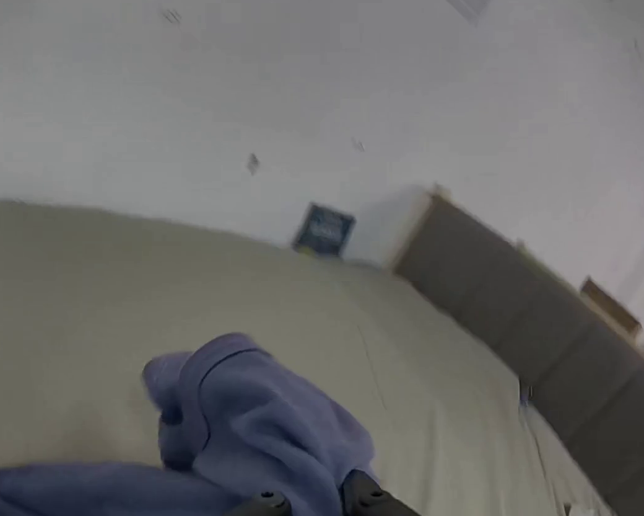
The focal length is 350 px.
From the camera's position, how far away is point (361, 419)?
1.525 feet

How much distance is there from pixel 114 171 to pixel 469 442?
0.95 metres

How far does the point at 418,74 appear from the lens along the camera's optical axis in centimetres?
98.7

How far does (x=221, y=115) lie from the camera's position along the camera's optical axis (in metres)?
0.82

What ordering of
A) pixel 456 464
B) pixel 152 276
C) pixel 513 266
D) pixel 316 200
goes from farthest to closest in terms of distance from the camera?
pixel 316 200
pixel 513 266
pixel 152 276
pixel 456 464

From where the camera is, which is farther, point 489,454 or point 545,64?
point 545,64

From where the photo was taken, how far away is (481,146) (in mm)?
1225

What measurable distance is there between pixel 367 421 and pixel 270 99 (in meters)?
0.78

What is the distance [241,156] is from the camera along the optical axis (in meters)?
0.90

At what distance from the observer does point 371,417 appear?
1.564 feet

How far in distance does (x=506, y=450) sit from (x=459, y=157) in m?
1.01

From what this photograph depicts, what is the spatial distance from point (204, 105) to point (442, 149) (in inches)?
31.15

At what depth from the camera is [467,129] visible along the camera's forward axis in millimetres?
1163

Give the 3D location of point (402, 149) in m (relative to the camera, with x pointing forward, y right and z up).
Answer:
(1.106, 0.259, 0.357)

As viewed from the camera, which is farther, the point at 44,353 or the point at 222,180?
the point at 222,180

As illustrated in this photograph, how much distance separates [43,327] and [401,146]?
3.466 ft

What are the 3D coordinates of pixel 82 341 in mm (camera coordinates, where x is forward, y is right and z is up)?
(364, -300, -92)

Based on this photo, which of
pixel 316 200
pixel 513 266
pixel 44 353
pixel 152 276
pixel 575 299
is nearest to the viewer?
pixel 44 353

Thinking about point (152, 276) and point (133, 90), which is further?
point (133, 90)

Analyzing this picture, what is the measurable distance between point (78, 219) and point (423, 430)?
2.533ft

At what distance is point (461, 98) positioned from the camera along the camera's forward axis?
1.09 meters

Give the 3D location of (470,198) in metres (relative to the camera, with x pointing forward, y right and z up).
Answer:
(1.334, 0.592, 0.256)

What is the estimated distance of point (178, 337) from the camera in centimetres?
45.8
